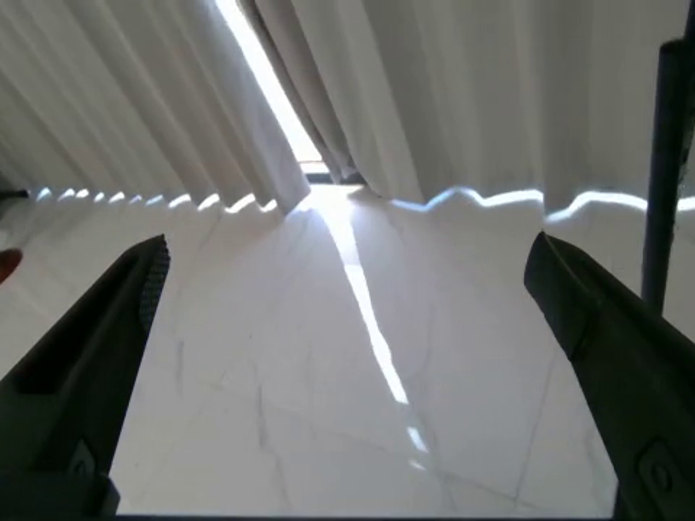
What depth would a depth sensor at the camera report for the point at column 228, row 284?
1.59 m

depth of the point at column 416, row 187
1.53 m

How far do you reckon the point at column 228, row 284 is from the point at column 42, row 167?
1.72 m

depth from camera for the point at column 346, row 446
1.06 m

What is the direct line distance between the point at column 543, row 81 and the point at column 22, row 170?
2.81 m

